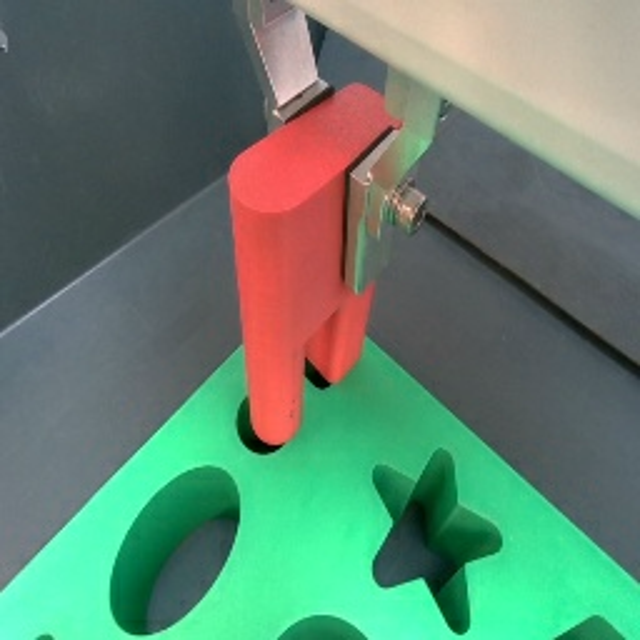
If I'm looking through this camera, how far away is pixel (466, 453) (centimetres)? 18.0 cm
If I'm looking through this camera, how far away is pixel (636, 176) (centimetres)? 6.1 cm
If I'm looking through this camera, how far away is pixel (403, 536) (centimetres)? 20.9 cm
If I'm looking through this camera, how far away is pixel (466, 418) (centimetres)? 24.6 cm
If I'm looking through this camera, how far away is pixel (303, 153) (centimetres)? 11.2 cm
